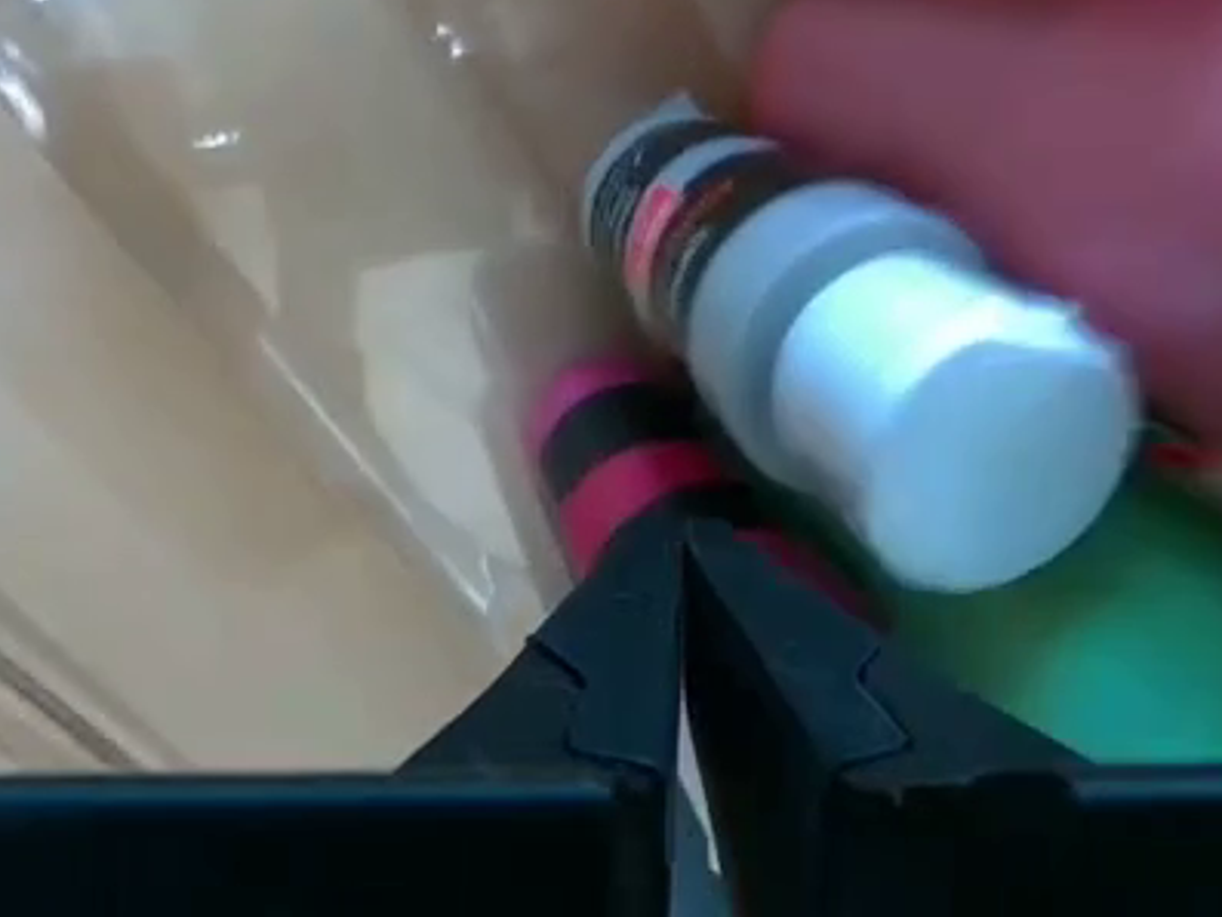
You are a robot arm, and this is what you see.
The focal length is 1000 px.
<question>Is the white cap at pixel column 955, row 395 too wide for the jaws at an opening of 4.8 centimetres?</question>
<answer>no</answer>
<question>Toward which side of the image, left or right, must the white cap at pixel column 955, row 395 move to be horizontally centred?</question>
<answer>left</answer>
